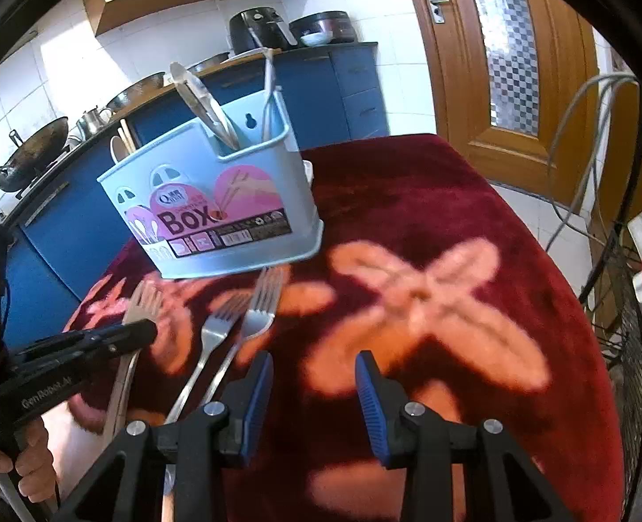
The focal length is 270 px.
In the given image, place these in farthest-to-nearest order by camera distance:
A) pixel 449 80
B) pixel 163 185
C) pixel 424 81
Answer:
pixel 424 81 > pixel 449 80 > pixel 163 185

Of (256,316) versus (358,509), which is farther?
(256,316)

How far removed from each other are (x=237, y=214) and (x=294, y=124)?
0.867m

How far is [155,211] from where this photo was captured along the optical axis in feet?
0.673

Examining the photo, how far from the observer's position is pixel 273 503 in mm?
90

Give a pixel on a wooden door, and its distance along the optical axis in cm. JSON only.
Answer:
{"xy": [462, 85], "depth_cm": 99.5}

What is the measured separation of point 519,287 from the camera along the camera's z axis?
154 millimetres

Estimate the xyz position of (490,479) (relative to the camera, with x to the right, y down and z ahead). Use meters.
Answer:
(0.044, 0.053, 0.041)

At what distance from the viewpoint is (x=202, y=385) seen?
15.3 centimetres

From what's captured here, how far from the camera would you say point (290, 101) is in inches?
34.58

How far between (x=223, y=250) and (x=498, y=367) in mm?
228

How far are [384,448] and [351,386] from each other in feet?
0.230

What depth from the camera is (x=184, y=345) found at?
0.183 m

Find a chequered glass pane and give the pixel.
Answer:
(510,58)

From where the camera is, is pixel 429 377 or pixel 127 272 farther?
pixel 127 272

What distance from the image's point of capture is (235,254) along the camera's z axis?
0.235 metres

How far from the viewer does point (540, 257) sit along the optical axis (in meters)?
0.170

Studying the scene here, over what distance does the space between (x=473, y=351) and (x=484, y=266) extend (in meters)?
0.080

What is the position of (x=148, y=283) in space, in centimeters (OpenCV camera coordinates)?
(-20.1, 2.2, 26.9)
